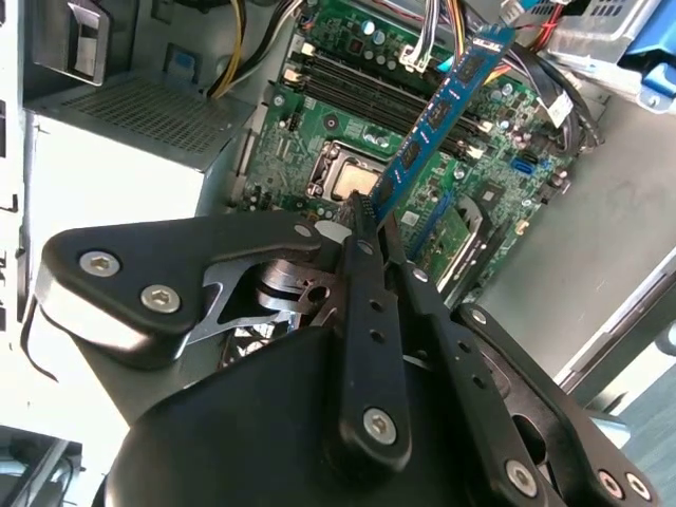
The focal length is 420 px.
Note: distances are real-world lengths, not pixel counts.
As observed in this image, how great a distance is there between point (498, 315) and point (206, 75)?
31.6cm

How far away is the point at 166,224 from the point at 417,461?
71 mm

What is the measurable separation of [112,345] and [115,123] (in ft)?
0.57

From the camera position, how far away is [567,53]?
22.7 cm

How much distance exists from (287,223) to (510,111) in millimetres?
267

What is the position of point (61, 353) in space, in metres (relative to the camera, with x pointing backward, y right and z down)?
(-0.074, -0.049, 0.018)

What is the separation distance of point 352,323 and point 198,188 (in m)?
0.14

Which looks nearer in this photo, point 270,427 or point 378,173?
point 270,427

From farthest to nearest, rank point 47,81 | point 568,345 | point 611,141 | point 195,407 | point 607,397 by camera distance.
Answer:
point 607,397 → point 611,141 → point 568,345 → point 47,81 → point 195,407

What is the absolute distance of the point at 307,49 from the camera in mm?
283

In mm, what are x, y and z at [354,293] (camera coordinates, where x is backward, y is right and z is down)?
(-98, 4, 10)

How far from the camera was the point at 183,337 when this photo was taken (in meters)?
0.07

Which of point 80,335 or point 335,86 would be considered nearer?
point 80,335

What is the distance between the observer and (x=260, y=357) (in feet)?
0.25

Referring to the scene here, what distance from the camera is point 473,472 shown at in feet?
0.22

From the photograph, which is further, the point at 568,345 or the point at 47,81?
the point at 568,345

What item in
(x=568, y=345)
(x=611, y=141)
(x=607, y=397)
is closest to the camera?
(x=568, y=345)

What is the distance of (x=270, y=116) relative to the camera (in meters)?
0.33

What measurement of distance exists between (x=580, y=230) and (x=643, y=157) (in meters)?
0.06

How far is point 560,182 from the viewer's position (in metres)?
0.34

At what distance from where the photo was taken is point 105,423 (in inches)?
2.68

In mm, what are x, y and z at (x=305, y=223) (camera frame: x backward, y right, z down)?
(-125, -9, -8)

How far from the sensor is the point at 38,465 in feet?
5.43
